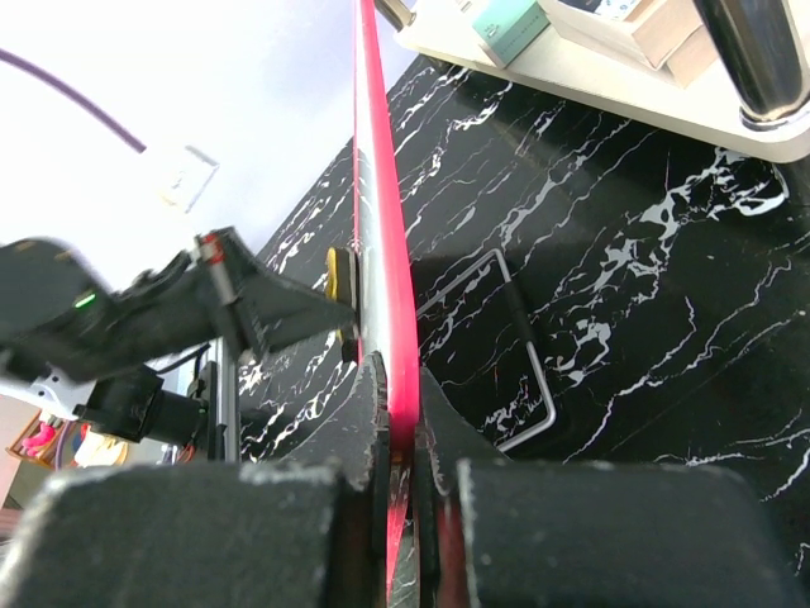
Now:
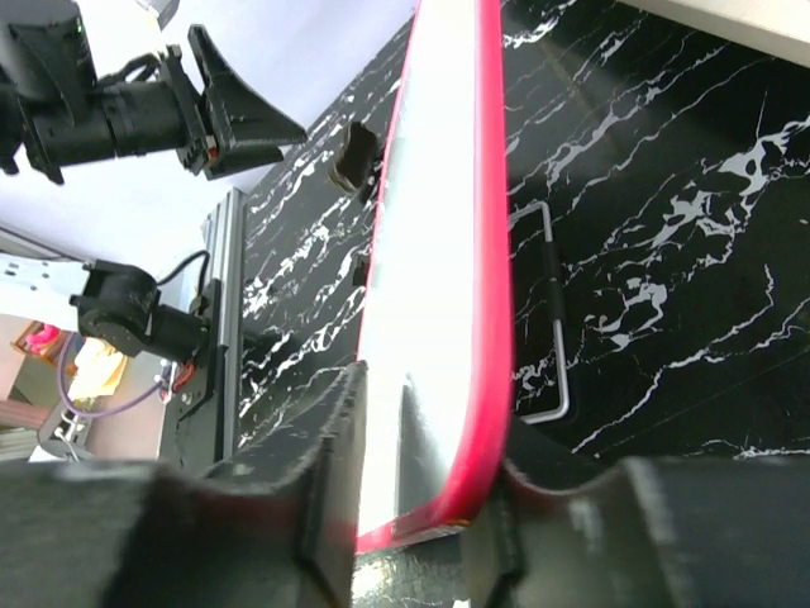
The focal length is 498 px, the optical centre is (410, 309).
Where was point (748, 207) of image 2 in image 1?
[667, 249]
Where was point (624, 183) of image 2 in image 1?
[566, 238]
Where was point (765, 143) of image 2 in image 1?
[673, 195]
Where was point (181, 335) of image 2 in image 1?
[180, 417]
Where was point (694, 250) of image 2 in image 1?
[628, 290]
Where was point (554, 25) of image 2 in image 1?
[496, 109]
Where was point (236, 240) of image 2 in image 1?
hidden
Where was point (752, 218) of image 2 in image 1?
[671, 258]
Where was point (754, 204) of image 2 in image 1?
[671, 246]
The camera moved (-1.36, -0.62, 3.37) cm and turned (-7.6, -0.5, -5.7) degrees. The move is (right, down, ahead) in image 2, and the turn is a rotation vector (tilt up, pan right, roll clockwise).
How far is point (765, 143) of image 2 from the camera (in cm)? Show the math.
Same point in image 1: (673, 195)
Lens distortion: small
With the camera's turn undone = (673, 195) rotated by (7.6, 0.5, 5.7) degrees = (702, 151)
Disparity in x = 702 - 765 = -63 px
Pixels from centre = 702 - 410 = 292 px
Depth = (focal length × move right - pixels from centre × move ahead) / disparity = (498 × (-1.36) - 292 × 3.37) / (-63) = (-677.28 - 984.04) / (-63) = -1661.32 / (-63) = 26.4 cm
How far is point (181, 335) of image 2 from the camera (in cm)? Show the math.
Same point in image 1: (180, 417)
Lens distortion: small
With the camera's turn undone = (180, 417) rotated by (7.6, 0.5, 5.7) degrees = (183, 327)
Disparity in y = 327 - 335 = -8 px, too small to triangulate
Estimated depth ≈ 59.0 cm
